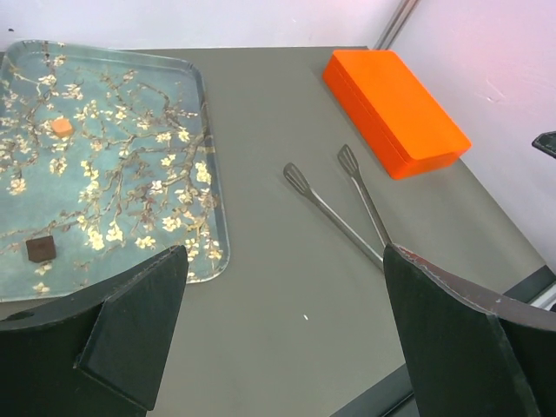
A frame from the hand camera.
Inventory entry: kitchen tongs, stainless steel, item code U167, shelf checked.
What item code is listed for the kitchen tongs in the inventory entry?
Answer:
The item code listed for the kitchen tongs is U167.
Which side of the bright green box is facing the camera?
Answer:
There's no bright green box here; the box in view is orange.
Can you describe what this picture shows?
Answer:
A gripper's two dark fingers reach over a grey surface holding a blossom-patterned tray with two small blocks on it, a pair of metal tongs and an orange box.
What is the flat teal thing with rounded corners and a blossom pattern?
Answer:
A floral tray
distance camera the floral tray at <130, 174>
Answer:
49.8 cm
